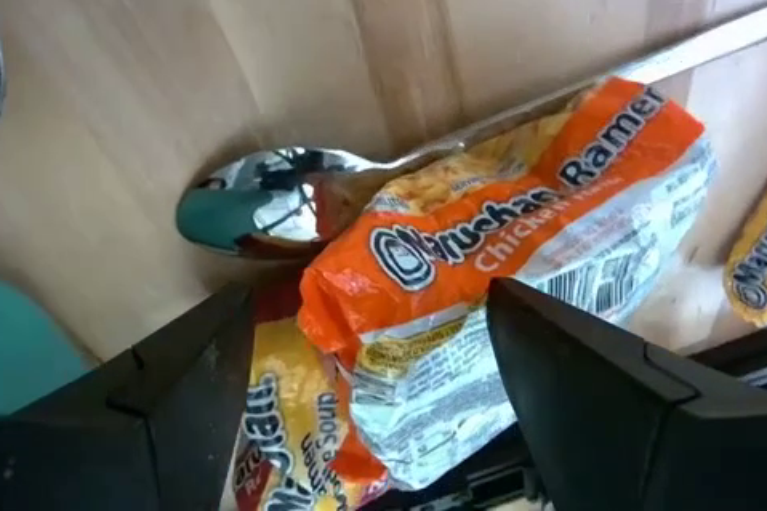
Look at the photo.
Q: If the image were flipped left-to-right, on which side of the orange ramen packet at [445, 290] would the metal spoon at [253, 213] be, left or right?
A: right
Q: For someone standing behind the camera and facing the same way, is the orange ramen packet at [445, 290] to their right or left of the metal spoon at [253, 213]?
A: right
